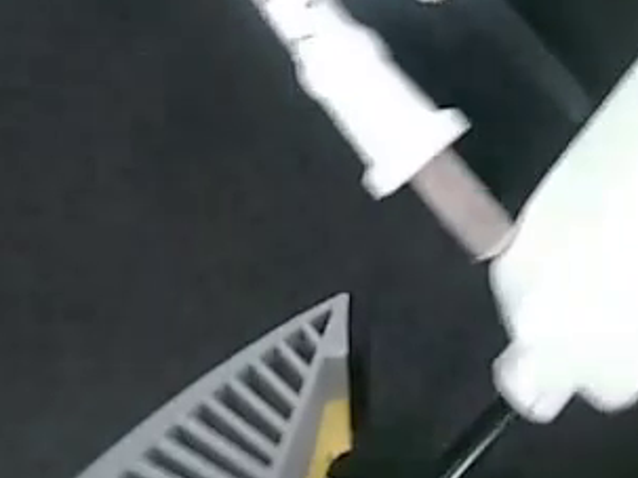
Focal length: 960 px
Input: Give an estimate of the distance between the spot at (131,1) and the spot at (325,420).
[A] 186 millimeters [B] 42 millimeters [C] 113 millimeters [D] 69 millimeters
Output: [D] 69 millimeters
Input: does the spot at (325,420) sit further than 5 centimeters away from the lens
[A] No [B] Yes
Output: [B] Yes
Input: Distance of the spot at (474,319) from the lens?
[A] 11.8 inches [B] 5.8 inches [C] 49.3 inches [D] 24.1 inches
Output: [B] 5.8 inches
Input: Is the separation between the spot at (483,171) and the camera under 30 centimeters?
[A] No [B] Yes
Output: [B] Yes
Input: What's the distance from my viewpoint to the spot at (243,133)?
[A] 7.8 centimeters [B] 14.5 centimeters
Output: [B] 14.5 centimeters
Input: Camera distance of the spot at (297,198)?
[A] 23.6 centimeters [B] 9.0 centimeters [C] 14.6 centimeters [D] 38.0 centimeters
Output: [C] 14.6 centimeters
